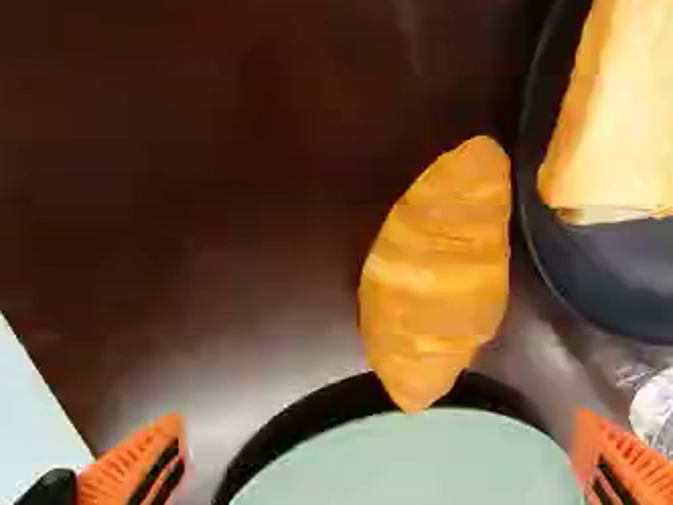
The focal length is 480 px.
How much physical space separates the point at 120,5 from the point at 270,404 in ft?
0.641

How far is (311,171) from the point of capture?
0.220 metres

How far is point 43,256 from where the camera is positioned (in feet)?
0.730

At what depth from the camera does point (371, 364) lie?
241mm

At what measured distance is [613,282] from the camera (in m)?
0.252

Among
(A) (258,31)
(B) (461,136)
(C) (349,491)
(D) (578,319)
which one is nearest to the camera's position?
(A) (258,31)

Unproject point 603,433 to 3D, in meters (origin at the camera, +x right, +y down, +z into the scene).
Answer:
(0.085, 0.058, 0.145)

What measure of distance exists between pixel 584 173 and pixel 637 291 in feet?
0.352

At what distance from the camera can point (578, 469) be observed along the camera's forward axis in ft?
0.539

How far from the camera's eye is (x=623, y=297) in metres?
0.255

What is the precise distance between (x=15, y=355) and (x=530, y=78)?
48.37 inches

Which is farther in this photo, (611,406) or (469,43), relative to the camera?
(611,406)

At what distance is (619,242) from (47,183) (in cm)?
27.1

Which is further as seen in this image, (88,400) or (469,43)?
(88,400)

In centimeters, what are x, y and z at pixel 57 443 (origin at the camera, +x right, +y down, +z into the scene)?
(-68.1, 47.2, 120.2)

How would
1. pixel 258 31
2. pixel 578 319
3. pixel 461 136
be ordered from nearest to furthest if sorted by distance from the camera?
1. pixel 258 31
2. pixel 461 136
3. pixel 578 319

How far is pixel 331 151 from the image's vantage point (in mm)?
217

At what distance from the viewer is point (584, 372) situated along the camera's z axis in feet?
0.936

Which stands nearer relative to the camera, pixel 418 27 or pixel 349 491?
pixel 418 27

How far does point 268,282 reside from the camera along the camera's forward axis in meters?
0.239

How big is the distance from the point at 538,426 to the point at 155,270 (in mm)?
249

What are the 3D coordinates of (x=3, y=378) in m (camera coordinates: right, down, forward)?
(-0.743, 0.287, 1.118)

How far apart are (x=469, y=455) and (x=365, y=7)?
253 millimetres
